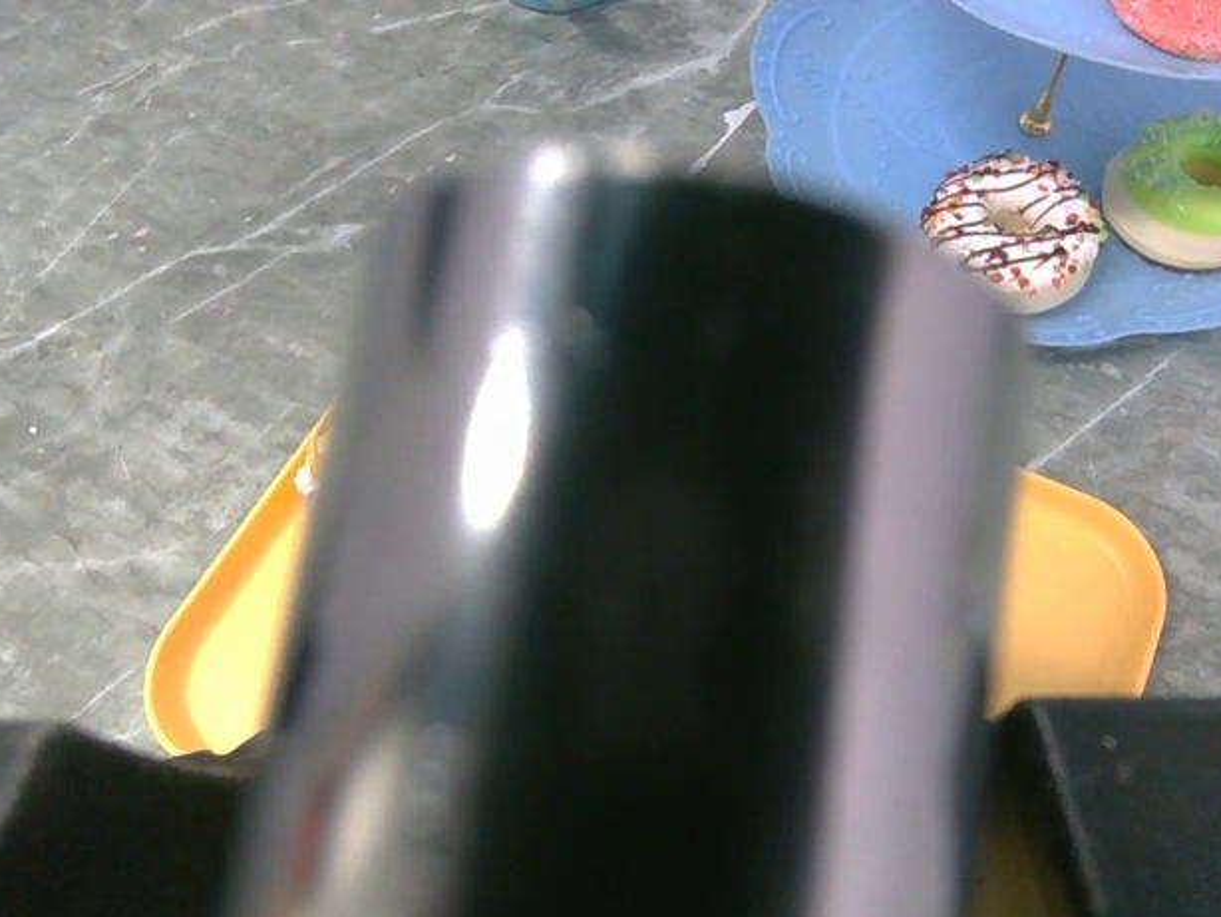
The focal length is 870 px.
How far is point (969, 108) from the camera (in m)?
0.397
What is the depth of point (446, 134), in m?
0.409
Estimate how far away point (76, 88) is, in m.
0.432
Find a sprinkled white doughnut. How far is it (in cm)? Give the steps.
Pixel: (1015, 223)
Edges: (957, 170), (1085, 280)
Apparent span = sqrt((1085 - 957)^2 + (280 - 170)^2) = 169 px
True span ≈ 6.7 cm
Depth = focal length * true span / apparent span = 870 * 6.7 / 169 = 34.5 cm
